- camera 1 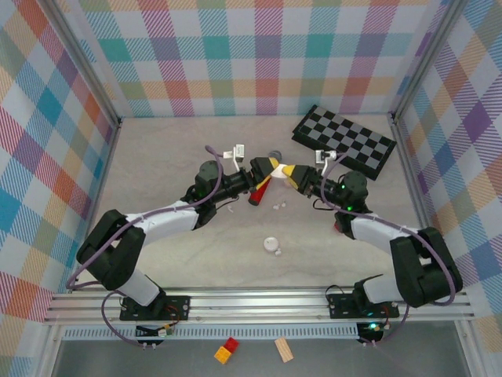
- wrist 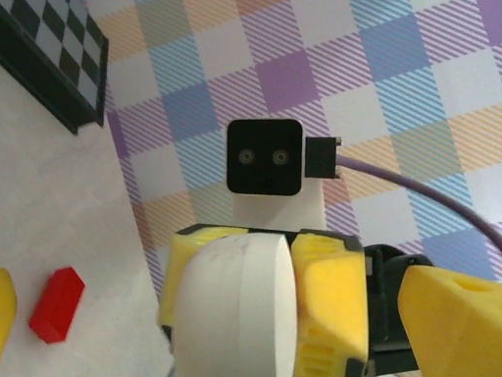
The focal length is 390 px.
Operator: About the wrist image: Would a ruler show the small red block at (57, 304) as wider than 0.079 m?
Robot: no
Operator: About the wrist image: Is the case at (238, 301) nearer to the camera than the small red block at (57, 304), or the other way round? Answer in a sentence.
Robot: The nearer one is the case.
